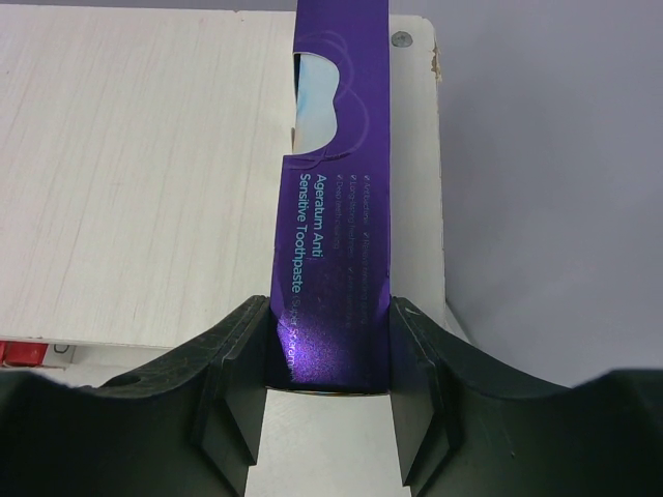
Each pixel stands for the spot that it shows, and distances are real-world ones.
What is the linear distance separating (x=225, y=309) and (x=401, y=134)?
12.2 cm

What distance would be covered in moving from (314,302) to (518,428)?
3.44 inches

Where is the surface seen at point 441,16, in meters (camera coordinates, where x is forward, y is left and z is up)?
(0.329, -0.092, 0.188)

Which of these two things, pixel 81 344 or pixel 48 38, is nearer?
pixel 81 344

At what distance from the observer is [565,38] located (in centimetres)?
23.9

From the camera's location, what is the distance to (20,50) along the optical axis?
0.765 feet

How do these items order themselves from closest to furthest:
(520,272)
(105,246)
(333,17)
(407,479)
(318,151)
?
(407,479)
(318,151)
(333,17)
(105,246)
(520,272)

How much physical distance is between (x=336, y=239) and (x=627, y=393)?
0.11 meters

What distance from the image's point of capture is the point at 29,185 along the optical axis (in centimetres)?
20.3

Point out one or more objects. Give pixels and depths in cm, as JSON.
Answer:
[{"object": "shelf", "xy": [155, 176], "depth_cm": 20.4}]

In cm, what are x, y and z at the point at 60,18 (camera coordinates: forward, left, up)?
(24.1, 16.1, 13.7)

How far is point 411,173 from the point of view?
201mm

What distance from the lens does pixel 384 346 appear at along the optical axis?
0.13 m

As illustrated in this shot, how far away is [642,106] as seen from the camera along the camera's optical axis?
0.22 meters

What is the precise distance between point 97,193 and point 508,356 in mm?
465

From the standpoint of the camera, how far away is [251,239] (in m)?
0.19

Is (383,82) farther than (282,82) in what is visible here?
No

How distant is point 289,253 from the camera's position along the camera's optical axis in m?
0.14
